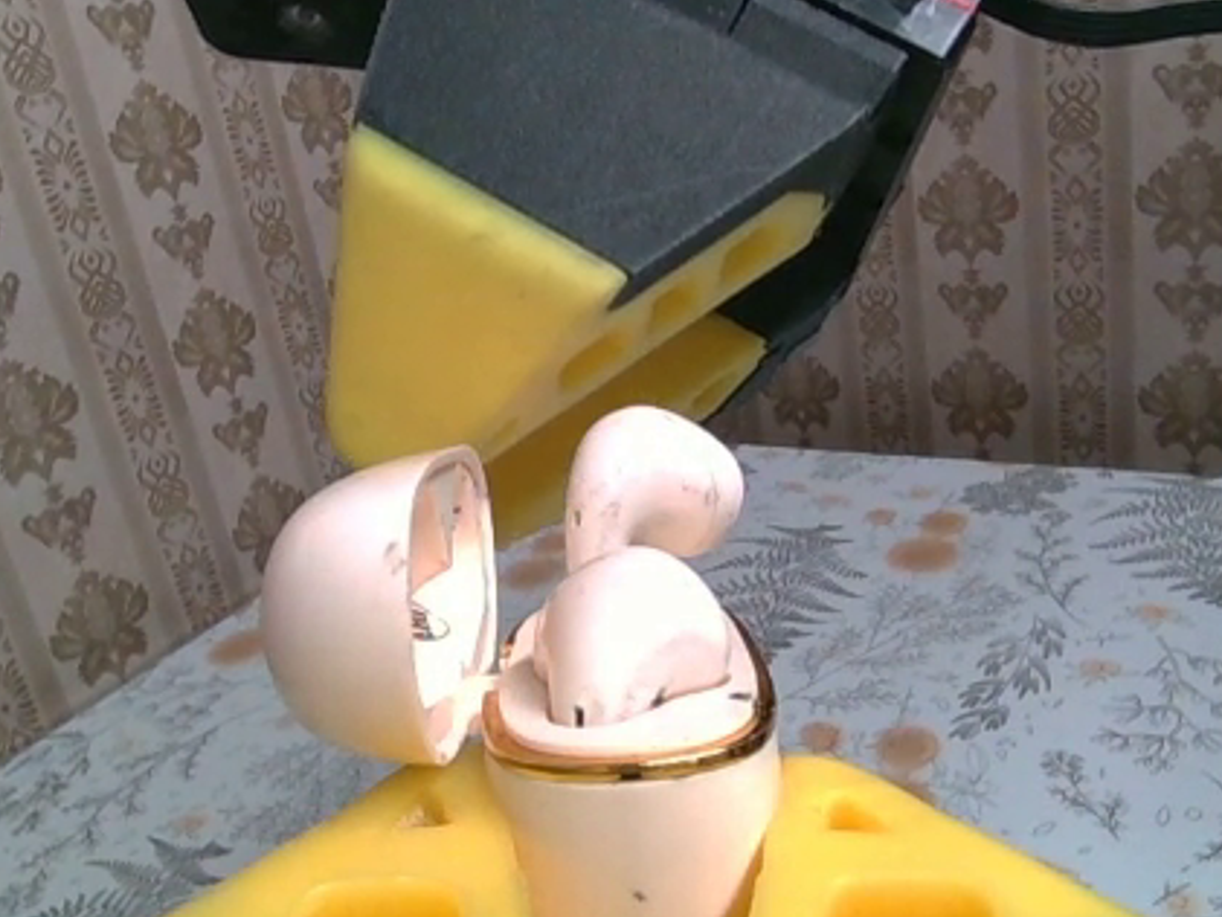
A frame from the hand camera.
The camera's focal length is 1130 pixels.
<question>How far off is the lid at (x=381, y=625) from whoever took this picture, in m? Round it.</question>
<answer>0.08m, roughly.</answer>
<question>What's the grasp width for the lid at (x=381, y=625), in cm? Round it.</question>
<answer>Something like 2cm.</answer>
